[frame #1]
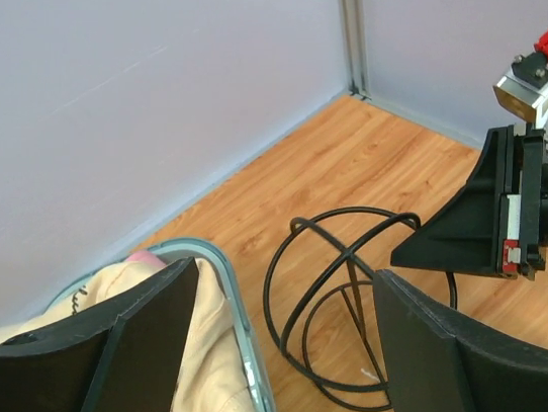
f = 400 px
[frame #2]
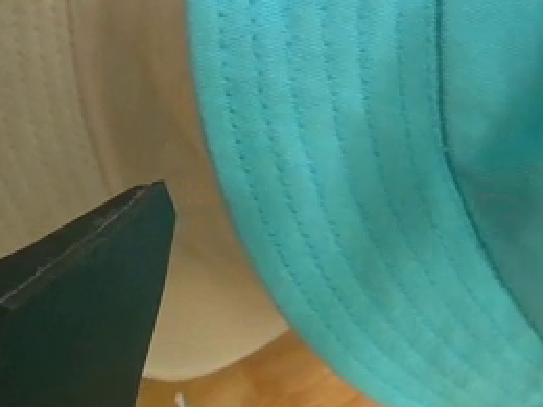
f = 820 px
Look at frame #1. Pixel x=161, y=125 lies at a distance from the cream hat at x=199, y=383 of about 43.9 centimeters.
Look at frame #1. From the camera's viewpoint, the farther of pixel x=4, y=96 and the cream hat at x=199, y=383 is pixel x=4, y=96.
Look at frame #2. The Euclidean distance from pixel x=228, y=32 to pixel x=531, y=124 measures 6.4 centimeters.
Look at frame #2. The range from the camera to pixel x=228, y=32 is 16.4 centimeters.
